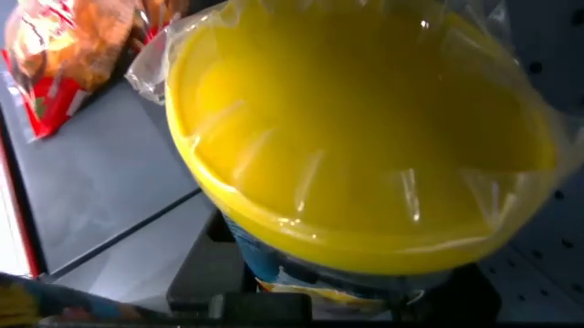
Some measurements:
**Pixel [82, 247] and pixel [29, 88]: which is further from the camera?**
pixel [29, 88]

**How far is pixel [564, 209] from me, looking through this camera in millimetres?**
166

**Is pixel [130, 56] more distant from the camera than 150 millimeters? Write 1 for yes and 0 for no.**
1

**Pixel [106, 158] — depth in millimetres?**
309

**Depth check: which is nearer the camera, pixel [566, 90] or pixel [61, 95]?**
pixel [566, 90]

